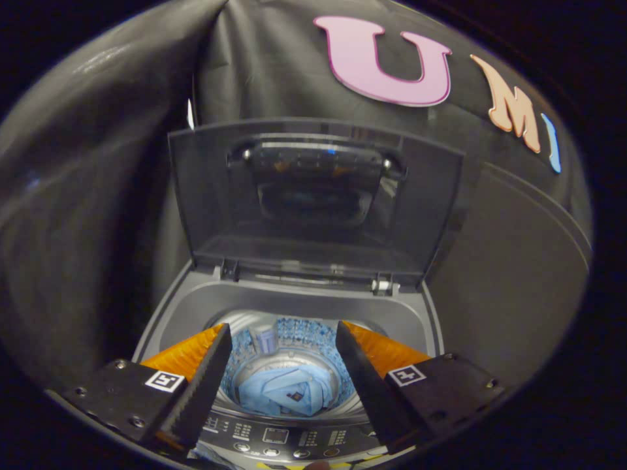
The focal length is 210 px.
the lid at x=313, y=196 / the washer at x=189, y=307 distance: 9.2 inches.
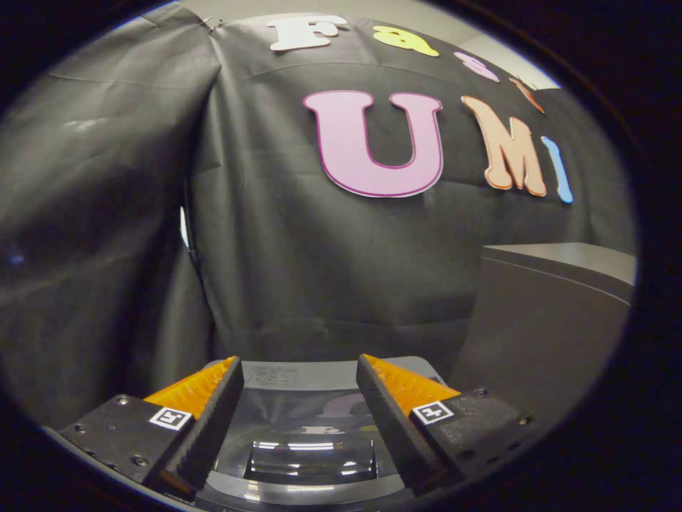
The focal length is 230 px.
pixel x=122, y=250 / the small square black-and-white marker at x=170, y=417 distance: 11.8 inches.
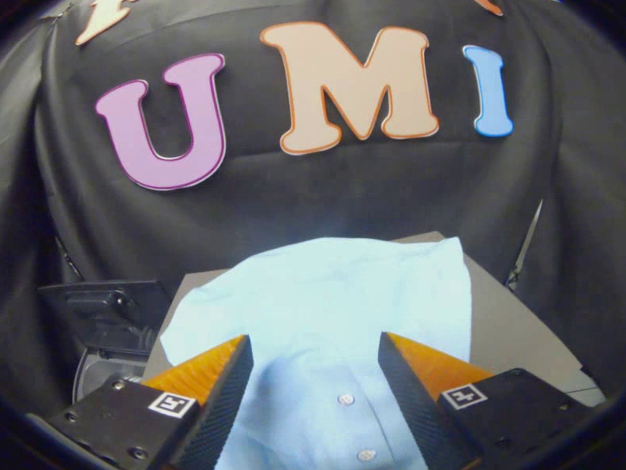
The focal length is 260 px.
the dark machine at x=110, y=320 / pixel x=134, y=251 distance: 9.6 inches.
